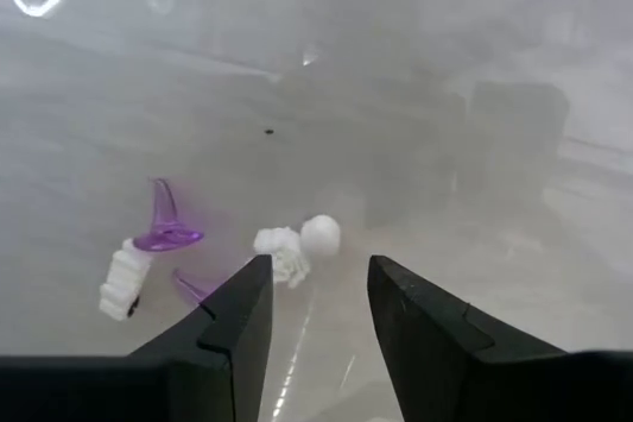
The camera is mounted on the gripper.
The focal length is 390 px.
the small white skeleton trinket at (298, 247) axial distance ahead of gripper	20 mm
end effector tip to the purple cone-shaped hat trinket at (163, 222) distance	62 mm
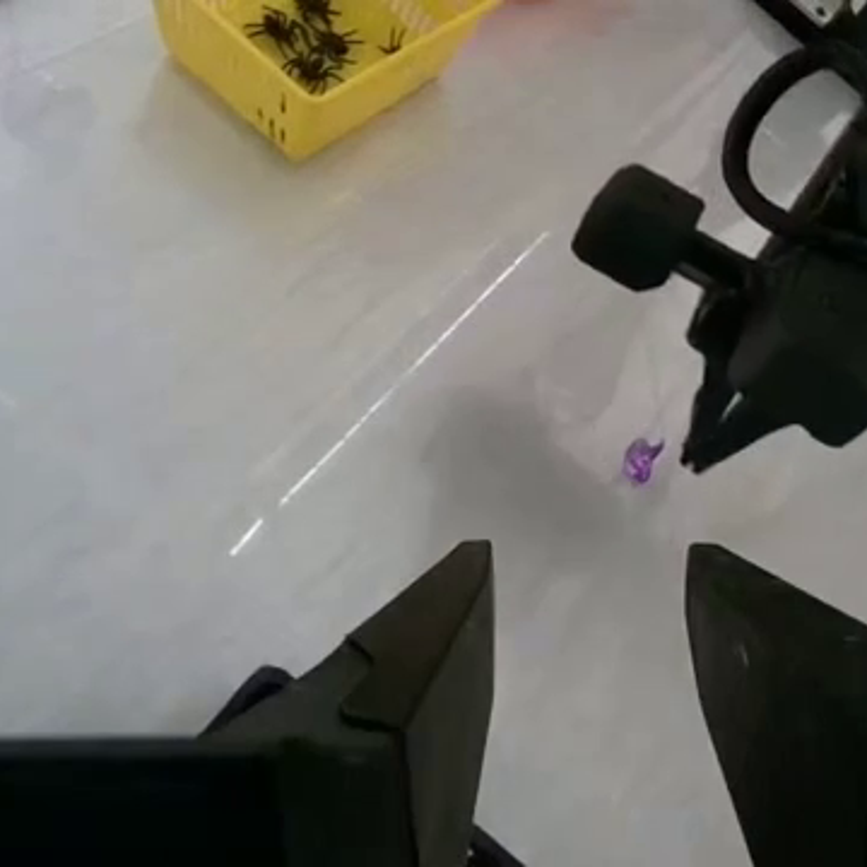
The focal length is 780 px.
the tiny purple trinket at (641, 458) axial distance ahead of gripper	274 mm
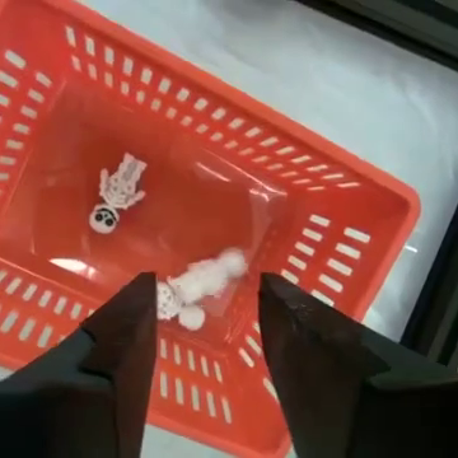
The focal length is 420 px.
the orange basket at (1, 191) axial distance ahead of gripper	66 mm
